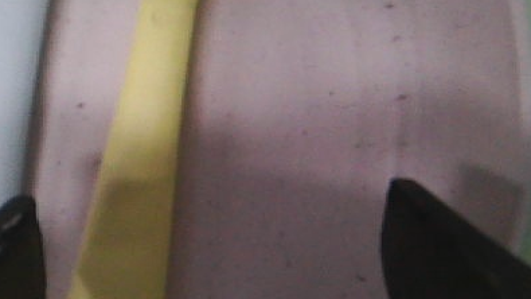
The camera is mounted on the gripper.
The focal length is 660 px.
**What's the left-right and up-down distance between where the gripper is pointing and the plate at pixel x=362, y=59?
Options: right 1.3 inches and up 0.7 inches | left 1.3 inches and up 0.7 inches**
right 1.3 inches and up 0.7 inches

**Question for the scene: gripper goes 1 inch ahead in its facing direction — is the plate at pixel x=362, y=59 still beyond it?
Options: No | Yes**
Yes

